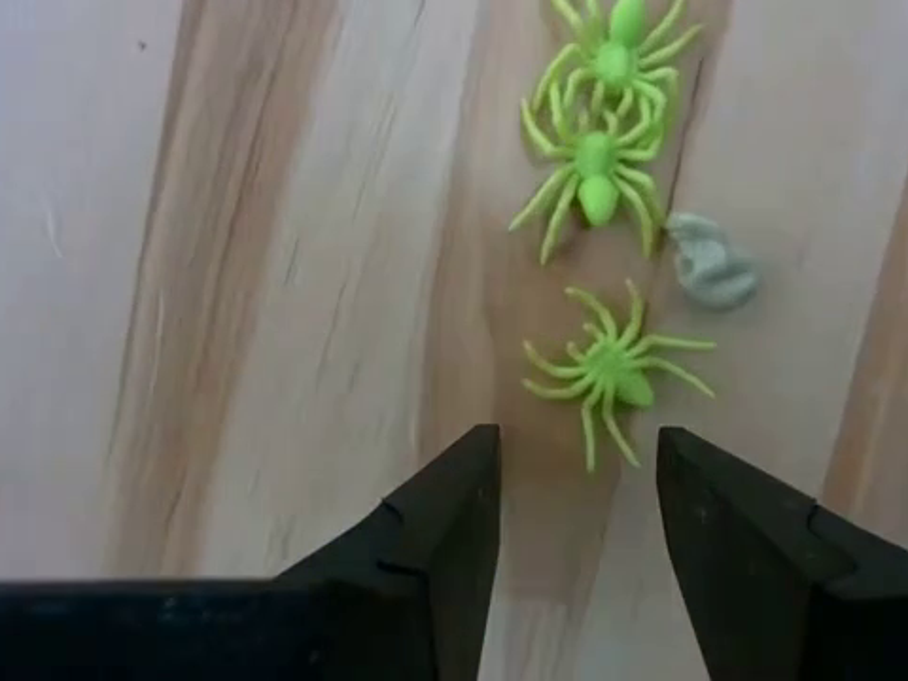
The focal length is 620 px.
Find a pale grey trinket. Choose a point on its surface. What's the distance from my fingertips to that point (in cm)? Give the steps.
Where the fingertips would meet: pixel (582, 453), depth ≈ 11.0 cm
Pale grey trinket: pixel (715, 265), depth ≈ 11.1 cm
Ahead = object depth - fingertip depth = 11.1 - 11.0 = 0.1 cm
Right of the fingertips ≈ 2.5 cm
Down from the fingertips ≈ -3.4 cm
Straight-line distance = sqrt(ahead^2 + right^2 + down^2) = sqrt(0.1^2 + 2.5^2 + (-3.4)^2) = 4.2 cm
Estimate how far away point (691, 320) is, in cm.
11.4
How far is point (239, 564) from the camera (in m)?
0.104
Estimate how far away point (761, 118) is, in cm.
11.1
